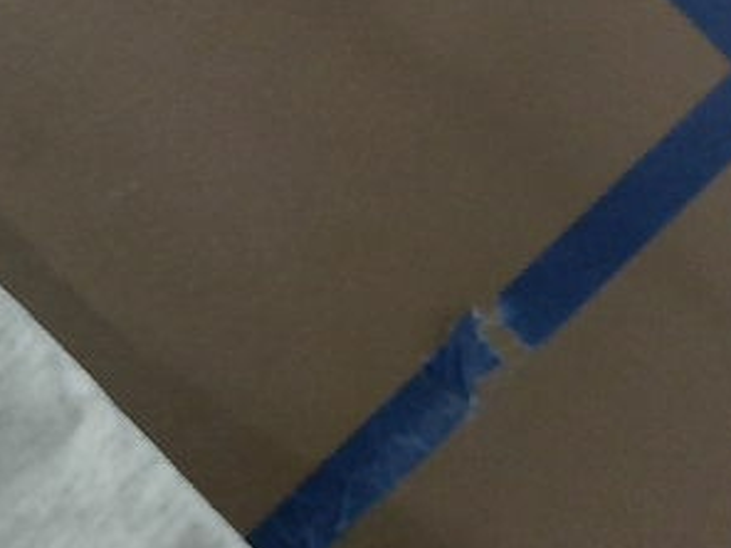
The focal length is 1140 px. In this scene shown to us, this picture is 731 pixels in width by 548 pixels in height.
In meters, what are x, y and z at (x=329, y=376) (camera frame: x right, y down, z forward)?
(-0.006, 0.016, 0.180)

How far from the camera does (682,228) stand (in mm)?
186

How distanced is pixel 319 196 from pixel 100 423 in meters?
0.049

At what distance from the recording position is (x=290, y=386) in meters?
0.179

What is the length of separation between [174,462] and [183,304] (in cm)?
2.4

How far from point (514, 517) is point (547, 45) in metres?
0.074

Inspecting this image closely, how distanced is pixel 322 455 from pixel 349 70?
0.060m

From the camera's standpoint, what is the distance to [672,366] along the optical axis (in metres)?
0.186

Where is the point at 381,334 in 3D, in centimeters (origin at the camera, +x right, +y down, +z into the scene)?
(0.2, 0.9, 18.1)

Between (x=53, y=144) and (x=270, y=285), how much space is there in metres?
0.041

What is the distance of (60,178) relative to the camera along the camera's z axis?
0.576ft

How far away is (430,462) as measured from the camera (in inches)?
7.15

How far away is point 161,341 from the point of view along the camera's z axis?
0.177 m

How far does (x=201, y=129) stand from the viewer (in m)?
0.178

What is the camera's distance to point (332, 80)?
18.1cm

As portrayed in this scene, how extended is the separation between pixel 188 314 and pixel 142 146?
1.08 inches

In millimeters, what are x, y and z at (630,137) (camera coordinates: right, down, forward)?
(42, -22, 186)

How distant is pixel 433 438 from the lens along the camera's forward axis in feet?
0.596
